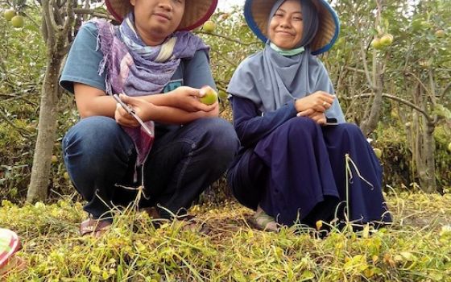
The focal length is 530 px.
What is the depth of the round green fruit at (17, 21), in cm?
301.4
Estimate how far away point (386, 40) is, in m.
2.764
